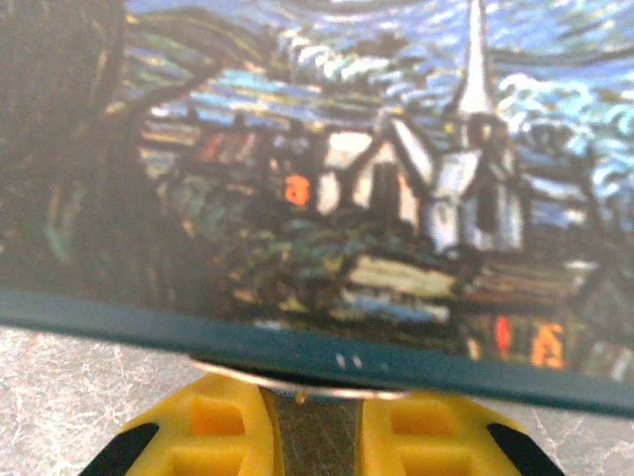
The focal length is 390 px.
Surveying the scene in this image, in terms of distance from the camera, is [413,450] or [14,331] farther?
[14,331]

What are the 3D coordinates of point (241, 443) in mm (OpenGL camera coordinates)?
(-12, -33, -60)

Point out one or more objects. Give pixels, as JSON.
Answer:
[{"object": "painted box", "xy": [297, 149]}, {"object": "padlock", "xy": [317, 441]}]

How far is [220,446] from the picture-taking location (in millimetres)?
59

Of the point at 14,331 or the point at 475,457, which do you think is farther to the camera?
the point at 14,331

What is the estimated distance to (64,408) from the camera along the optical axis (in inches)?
3.82

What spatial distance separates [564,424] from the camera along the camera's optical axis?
0.319 ft

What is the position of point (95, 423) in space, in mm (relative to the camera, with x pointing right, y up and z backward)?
(-57, -47, -96)

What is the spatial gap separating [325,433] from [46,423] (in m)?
0.071

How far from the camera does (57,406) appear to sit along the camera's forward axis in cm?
9.7

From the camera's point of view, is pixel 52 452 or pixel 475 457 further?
pixel 52 452

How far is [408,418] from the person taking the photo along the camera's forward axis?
70 mm

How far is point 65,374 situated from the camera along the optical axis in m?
0.099

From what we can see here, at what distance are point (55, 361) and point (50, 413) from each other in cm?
1.2

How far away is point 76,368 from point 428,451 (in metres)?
0.090

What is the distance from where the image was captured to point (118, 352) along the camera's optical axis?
0.101m

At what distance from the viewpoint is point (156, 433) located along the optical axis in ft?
0.200
